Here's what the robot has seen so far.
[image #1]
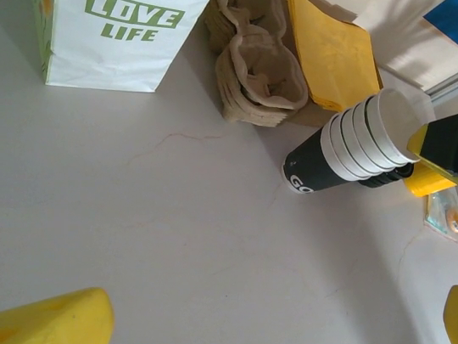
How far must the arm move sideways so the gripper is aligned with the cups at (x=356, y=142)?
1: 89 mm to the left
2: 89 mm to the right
2
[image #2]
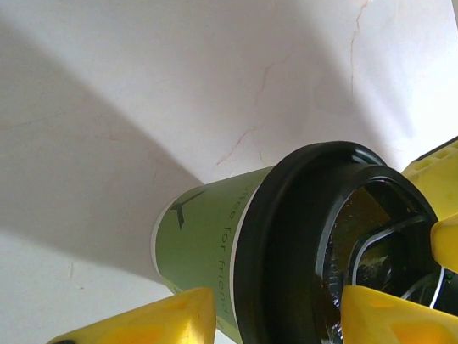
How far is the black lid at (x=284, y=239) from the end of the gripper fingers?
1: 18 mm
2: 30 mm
1
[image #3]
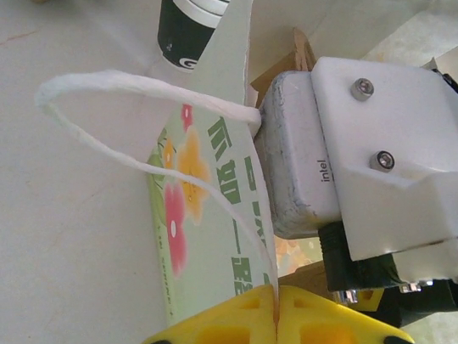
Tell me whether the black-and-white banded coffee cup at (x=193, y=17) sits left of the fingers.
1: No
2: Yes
2
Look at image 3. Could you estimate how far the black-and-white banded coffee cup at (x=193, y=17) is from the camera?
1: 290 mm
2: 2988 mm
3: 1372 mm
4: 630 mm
1
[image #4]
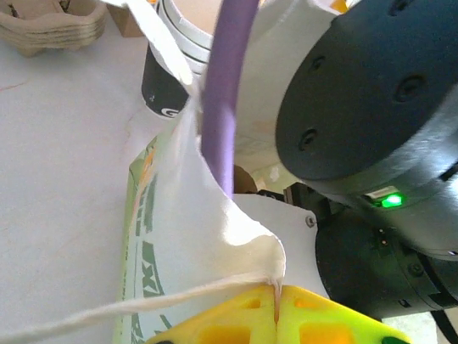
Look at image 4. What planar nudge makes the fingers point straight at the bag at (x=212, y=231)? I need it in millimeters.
18 mm to the left, 20 mm up.
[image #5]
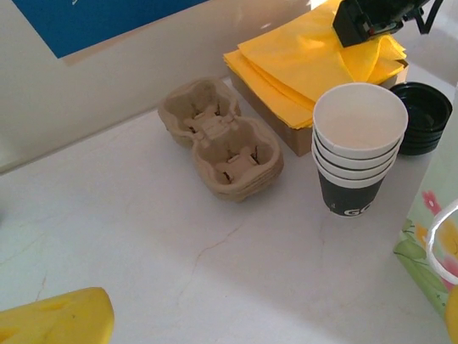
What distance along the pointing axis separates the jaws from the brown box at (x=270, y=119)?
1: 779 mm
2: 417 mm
2
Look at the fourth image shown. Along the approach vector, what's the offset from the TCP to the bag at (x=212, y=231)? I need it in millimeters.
7 mm.
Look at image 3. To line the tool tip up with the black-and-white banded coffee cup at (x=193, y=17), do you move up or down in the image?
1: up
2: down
1
